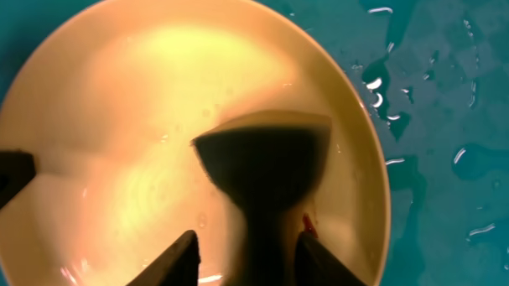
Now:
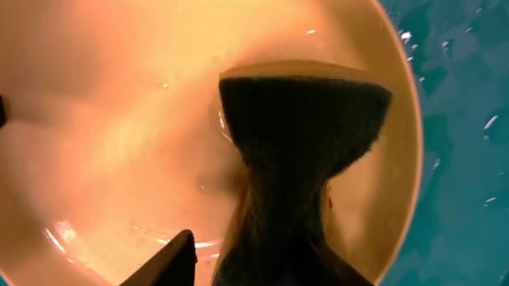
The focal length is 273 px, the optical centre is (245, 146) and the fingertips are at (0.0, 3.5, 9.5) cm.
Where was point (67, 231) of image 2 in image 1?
[84, 272]
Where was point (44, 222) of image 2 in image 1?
[64, 263]
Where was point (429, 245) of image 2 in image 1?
[417, 281]
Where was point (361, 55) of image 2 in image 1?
[330, 103]
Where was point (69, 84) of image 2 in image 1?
[86, 141]
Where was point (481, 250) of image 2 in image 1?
out of view
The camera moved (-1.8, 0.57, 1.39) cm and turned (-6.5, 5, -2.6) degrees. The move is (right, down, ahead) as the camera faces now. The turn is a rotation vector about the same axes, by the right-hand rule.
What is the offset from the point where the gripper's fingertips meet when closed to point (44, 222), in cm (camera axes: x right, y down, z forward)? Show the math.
Match in image 1: (64, 263)
Lens distortion: small
Corrected for the turn = (64, 263) rotated by (6.5, -5, 2.6) degrees = (31, 225)
Parallax in x = 31 - 44 = -13 px
Pixels from centre = 31 - 245 = -214 px
Depth = (focal length * move right - pixels from centre * move ahead) / parallax = (273 * (-1.8) - (-214) * 1.39) / (-13) = (-491.4 - (-297.46)) / (-13) = -193.94 / (-13) = 14.9 cm
Right of the camera = (x - centre x) * depth / focal length = (44 - 245) * 14.9 / 273 = -11.0 cm
Down from the camera = (y - centre y) * depth / focal length = (222 - 146) * 14.9 / 273 = 4.1 cm
Offset = (right, down, depth) - fingertips = (-11.0, 4.1, 14.9) - (0.0, 3.5, 9.5) = (-11.0, 0.6, 5.4) cm
If I closed now, would that point be between the fingertips? no
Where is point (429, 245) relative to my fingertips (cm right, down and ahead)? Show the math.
Match in image 1: (417, 281)
Lens distortion: small
Corrected for the turn = (417, 281) rotated by (6.5, -5, 2.6) degrees = (373, 245)
Parallax in x = 373 - 429 = -56 px
Pixels from centre = 373 - 245 = 128 px
Depth = (focal length * move right - pixels from centre * move ahead) / parallax = (273 * (-1.8) - 128 * 1.39) / (-56) = (-491.4 - 177.92) / (-56) = -669.32 / (-56) = 12.0 cm
Right of the camera = (x - centre x) * depth / focal length = (429 - 245) * 12.0 / 273 = 8.1 cm
Down from the camera = (y - centre y) * depth / focal length = (245 - 146) * 12.0 / 273 = 4.4 cm
Offset = (right, down, depth) - fingertips = (8.1, 4.4, 12.0) - (0.0, 3.5, 9.5) = (8.1, 0.9, 2.5) cm
If I closed now, would that point be between the fingertips? no
